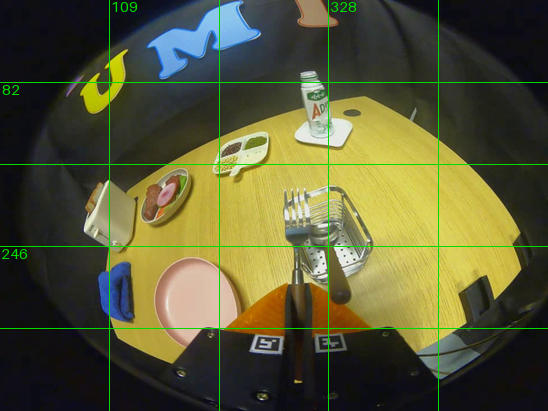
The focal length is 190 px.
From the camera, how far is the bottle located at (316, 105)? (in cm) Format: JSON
{"answer_cm": 34.7}

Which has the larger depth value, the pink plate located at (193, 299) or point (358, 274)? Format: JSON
{"answer": "pink plate located at (193, 299)"}

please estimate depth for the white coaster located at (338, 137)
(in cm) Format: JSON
{"answer_cm": 39.7}

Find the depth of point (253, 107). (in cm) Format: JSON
{"answer_cm": 58.0}

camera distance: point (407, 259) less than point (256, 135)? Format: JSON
{"answer": true}

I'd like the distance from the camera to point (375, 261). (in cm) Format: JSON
{"answer_cm": 21.3}

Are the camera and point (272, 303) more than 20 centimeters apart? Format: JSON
{"answer": false}

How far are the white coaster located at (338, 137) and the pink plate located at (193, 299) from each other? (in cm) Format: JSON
{"answer_cm": 49.2}

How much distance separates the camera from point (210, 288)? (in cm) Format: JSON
{"answer_cm": 26.9}

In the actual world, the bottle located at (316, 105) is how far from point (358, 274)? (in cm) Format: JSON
{"answer_cm": 38.3}

